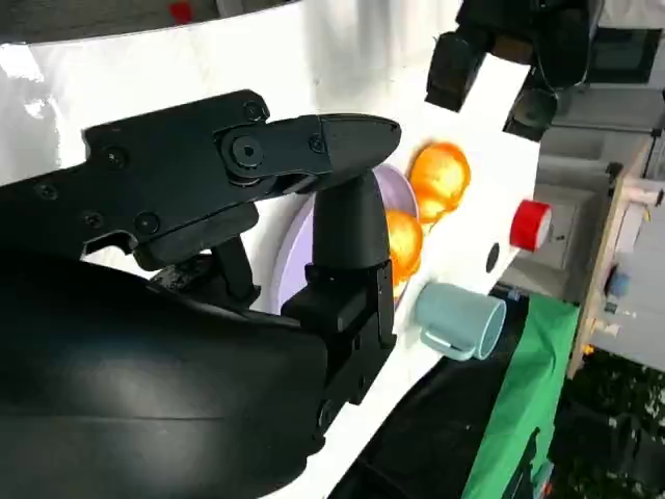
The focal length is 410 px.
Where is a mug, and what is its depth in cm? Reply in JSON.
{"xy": [458, 320], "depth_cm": 49.2}
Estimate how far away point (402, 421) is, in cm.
92.7
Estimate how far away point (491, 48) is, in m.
0.24
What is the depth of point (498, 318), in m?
0.52
